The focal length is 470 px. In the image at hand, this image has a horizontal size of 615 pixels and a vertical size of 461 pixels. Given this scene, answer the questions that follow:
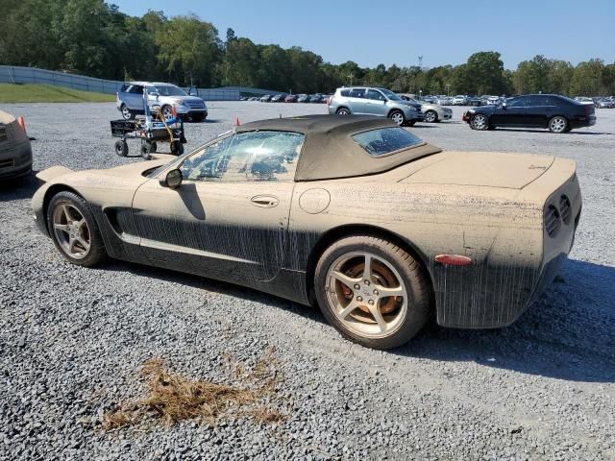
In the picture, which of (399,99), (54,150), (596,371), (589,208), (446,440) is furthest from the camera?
(399,99)

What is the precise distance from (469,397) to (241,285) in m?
1.75

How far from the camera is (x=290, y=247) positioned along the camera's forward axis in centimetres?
301

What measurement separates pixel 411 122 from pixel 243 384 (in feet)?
59.8

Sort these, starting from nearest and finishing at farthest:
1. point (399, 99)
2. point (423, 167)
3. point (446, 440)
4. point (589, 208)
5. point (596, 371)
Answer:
point (446, 440) < point (596, 371) < point (423, 167) < point (589, 208) < point (399, 99)

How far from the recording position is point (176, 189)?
11.6ft

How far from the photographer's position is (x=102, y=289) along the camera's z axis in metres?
3.78

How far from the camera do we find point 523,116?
17.5 metres

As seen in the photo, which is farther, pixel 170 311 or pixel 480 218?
pixel 170 311

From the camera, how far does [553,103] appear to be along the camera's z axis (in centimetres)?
1694

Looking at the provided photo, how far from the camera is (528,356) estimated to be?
2.77 m

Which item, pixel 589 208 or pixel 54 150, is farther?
pixel 54 150

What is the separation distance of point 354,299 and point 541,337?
3.98 feet

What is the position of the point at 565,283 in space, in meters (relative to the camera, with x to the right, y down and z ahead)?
(2.04, 0.42, 3.69)

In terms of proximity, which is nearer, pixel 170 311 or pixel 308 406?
pixel 308 406

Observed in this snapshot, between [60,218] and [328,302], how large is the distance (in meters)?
2.78

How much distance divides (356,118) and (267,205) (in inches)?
48.1

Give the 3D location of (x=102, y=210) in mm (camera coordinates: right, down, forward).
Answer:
(-1707, -164, 3891)

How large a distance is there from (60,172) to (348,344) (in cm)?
353

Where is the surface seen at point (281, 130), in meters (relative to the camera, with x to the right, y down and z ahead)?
(-0.19, -0.73, 3.39)

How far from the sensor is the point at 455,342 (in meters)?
2.97

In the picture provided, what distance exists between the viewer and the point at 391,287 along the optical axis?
2.79 metres

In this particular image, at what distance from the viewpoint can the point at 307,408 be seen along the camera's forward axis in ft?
7.78
